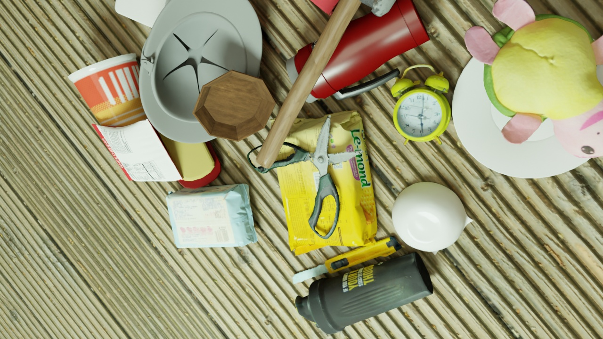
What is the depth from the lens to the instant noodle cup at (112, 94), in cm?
80.9
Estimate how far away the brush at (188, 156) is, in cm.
79.5
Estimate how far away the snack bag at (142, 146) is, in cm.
77.2
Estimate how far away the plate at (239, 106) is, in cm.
70.8
